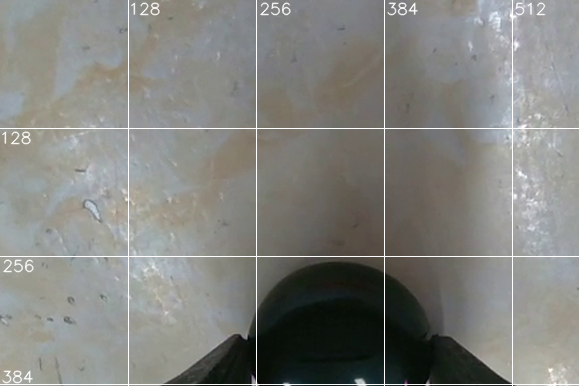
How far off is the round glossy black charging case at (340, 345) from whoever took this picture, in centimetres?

The round glossy black charging case at (340, 345) sits about 13.4 centimetres away.

